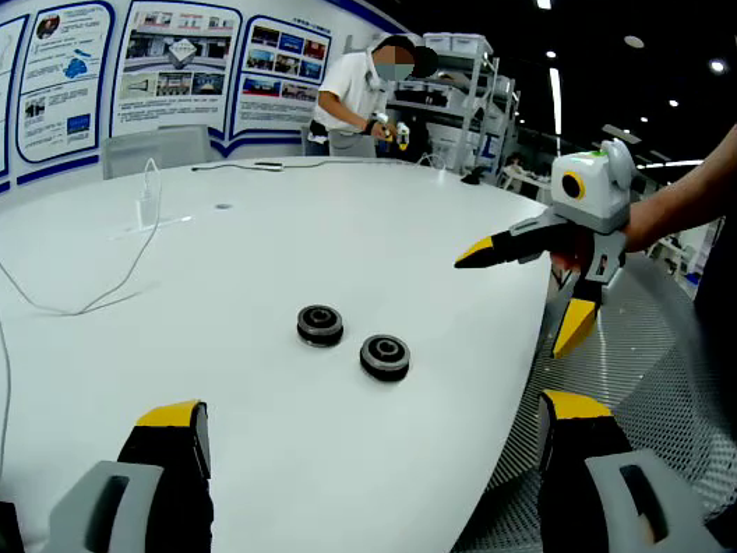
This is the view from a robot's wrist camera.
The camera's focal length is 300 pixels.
1. Does the surface at 272,395 appear deeper in the image than the wheels @ 320,327? True or false?
false
2. I'm wondering how far the wheels @ 320,327 is from the surface at 272,395.
around 78 mm
3. Need depth of the surface at 338,69 from the camera.
around 1360 mm
4. Which of the two, the surface at 423,482 or the surface at 246,408, is further from the camera?
the surface at 246,408
5. Say whether the surface at 480,481 sits closer to the lens than the surface at 362,98 does. True or false?
true
6. Depth of the surface at 371,217 from the viewer?
around 621 mm
